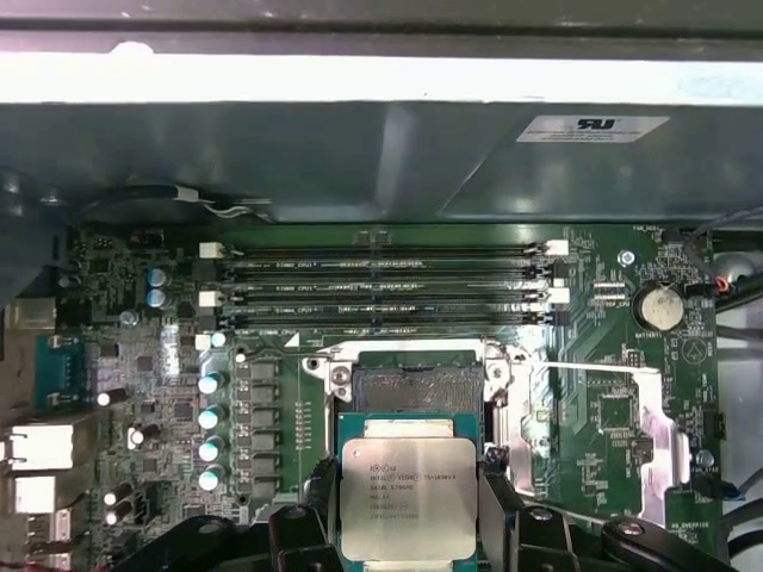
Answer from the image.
**Question:** When passing the open socket over to the coin battery located at (657, 308), does the object travel leftward in the photo?
**Answer:** no

**Question:** To place a cup beside the coin battery located at (657, 308) on the side away from the cpu, should it go right or left of the coin battery located at (657, 308) in the image?
**Answer:** right

